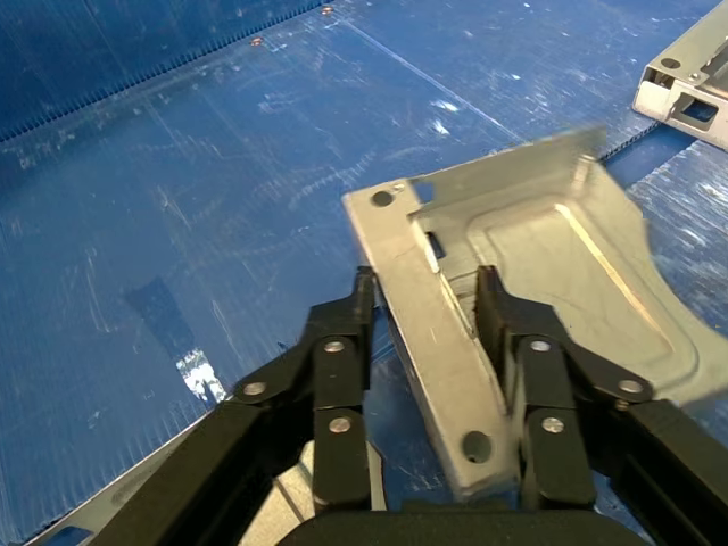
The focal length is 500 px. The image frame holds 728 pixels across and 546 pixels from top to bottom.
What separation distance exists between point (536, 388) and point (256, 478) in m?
0.06

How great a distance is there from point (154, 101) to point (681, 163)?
28.0cm

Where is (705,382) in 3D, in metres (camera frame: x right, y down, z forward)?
(0.106, 0.034, 0.145)

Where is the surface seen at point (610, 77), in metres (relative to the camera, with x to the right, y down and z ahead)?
(0.127, -0.101, 0.247)

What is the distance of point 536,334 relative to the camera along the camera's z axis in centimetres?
12.0

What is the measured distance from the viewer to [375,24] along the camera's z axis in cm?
31.5

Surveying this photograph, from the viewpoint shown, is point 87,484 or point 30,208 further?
point 30,208

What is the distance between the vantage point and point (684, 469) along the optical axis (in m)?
0.08

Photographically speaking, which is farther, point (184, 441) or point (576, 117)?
point (576, 117)

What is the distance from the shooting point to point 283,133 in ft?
0.84

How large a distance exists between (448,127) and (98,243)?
17.1cm

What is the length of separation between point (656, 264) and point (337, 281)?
0.395ft

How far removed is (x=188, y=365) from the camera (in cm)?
18.2

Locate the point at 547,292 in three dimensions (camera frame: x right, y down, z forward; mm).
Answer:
(68, 7, 178)

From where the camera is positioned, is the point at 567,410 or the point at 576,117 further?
the point at 576,117

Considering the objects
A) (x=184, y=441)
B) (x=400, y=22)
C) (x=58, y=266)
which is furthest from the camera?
(x=400, y=22)

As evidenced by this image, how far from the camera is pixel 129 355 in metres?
0.19

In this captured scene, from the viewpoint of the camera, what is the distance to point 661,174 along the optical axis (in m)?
0.20

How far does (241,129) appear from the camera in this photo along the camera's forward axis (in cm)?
26.6

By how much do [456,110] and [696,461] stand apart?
204 millimetres

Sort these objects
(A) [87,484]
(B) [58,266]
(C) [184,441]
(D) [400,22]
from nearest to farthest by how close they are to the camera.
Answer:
(C) [184,441], (A) [87,484], (B) [58,266], (D) [400,22]

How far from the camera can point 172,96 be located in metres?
0.30

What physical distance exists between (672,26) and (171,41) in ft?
0.97
